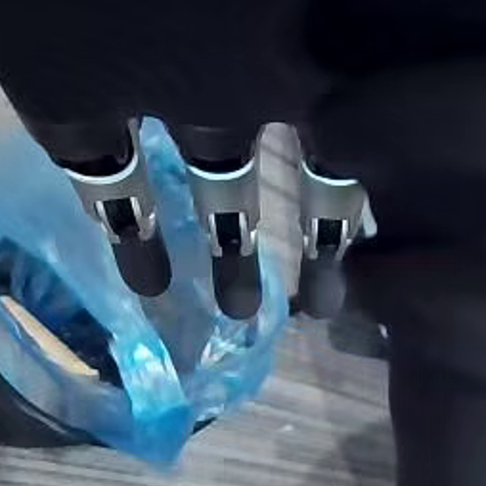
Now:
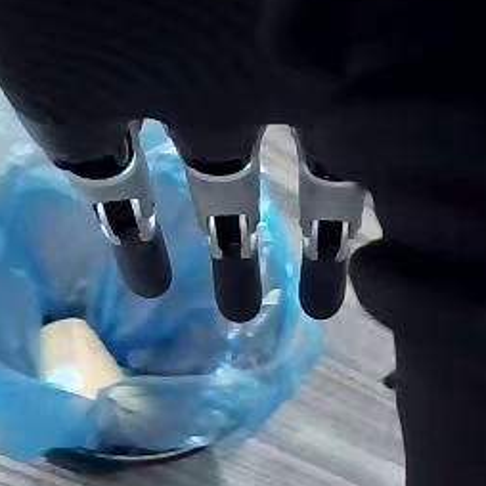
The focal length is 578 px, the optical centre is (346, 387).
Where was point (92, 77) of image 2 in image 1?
on the gripper
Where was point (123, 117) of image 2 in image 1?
on the gripper
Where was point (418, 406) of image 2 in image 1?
on the gripper
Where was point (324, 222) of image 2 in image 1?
on the gripper
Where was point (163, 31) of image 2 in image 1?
on the gripper
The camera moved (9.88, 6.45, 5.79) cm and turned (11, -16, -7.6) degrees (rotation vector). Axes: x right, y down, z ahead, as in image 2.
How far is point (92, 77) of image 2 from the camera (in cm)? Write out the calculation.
In image 1: it moves with the camera, so can't triangulate
Depth by eye ≈ 7.5 cm
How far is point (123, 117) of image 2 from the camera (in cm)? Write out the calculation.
In image 1: it moves with the camera, so can't triangulate
Depth by eye ≈ 8.6 cm
